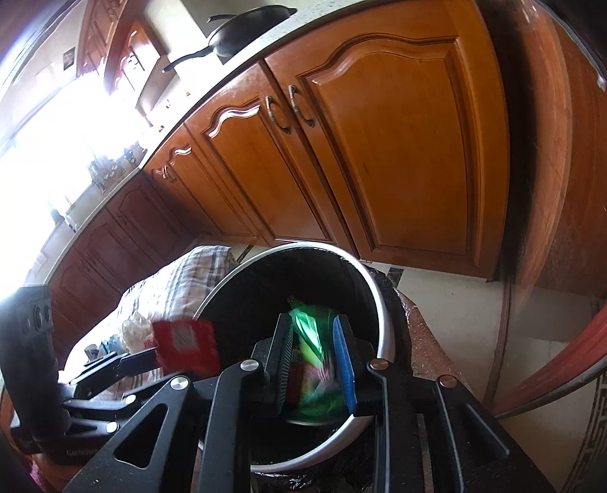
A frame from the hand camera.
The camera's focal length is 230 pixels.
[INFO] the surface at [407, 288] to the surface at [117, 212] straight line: 68 in
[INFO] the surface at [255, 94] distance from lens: 18 in
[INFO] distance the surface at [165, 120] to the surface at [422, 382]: 95 in
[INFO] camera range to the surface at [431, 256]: 24 in
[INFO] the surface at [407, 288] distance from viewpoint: 27 in
